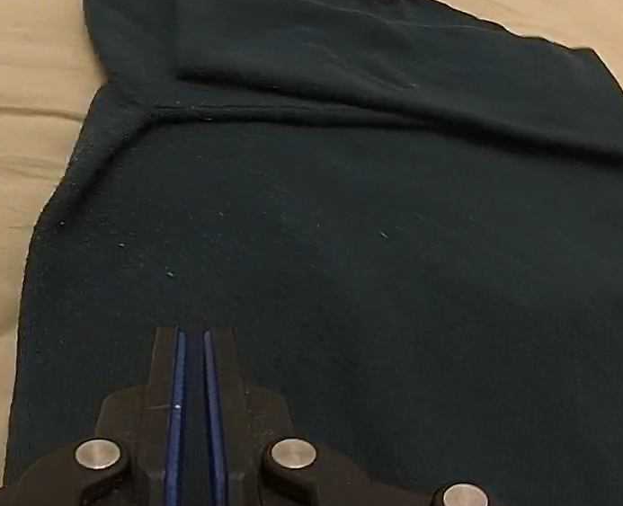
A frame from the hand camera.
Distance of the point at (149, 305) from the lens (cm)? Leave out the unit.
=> 22.8
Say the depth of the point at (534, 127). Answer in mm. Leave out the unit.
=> 383
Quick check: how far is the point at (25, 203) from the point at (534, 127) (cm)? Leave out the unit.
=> 34.0
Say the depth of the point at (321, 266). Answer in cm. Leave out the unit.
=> 25.9
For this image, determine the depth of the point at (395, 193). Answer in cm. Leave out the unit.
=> 30.3
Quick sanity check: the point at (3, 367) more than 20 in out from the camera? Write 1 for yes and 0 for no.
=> 0
